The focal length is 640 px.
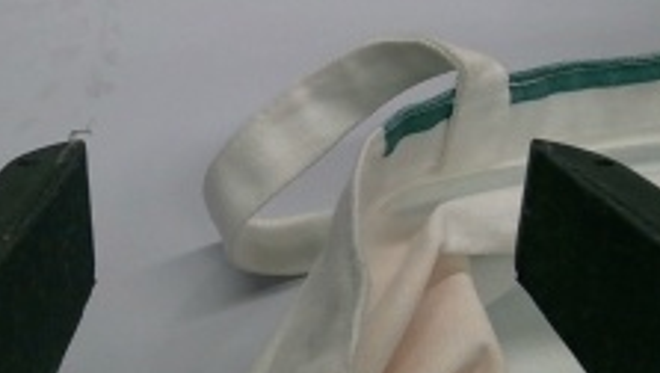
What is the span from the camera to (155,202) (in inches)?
9.34

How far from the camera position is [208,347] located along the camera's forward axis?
0.205 m

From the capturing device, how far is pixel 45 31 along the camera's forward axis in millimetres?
290

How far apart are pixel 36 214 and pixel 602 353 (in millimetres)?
75

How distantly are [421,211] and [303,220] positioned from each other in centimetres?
4.9

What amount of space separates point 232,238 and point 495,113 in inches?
3.47

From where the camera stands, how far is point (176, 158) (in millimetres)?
253

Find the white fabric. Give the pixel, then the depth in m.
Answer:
(418, 279), 0.173 m

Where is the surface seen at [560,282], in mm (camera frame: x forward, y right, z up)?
(99, 33, -14)

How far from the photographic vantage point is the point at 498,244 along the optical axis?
190 millimetres

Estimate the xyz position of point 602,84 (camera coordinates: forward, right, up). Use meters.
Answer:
(0.208, 0.082, 0.032)

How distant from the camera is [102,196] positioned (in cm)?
23.5

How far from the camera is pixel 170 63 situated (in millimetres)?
290

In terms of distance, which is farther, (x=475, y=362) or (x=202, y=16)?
(x=202, y=16)

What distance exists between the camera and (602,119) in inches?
8.40

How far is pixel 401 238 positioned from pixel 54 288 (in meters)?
0.113

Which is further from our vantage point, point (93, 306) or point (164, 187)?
point (164, 187)

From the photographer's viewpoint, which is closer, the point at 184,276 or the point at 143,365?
the point at 143,365
